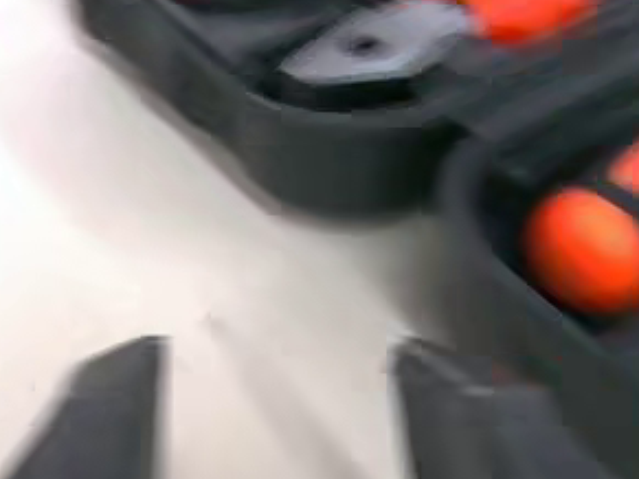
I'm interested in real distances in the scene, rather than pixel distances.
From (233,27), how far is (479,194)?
80 millimetres

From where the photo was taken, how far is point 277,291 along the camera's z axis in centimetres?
18.0

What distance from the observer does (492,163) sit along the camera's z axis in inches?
6.82

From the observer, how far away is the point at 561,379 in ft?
0.479

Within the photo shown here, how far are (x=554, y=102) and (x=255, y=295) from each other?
0.071 meters

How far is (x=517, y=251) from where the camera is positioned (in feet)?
0.565

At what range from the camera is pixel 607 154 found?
184 mm

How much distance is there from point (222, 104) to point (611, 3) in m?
0.095

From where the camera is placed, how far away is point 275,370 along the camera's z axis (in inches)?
6.46

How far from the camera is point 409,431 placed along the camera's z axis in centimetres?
12.7

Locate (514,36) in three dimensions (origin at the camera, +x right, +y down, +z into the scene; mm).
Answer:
(43, -45, 207)

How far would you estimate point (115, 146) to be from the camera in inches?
8.46

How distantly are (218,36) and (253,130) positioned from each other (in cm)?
3.7

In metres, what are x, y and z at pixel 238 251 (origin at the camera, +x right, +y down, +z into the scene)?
(-0.018, 0.003, 0.188)

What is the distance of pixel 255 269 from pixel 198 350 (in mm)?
25

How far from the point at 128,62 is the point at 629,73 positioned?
12.7 centimetres

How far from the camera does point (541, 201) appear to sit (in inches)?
6.86

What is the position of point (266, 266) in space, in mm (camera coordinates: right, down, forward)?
(-12, 6, 185)
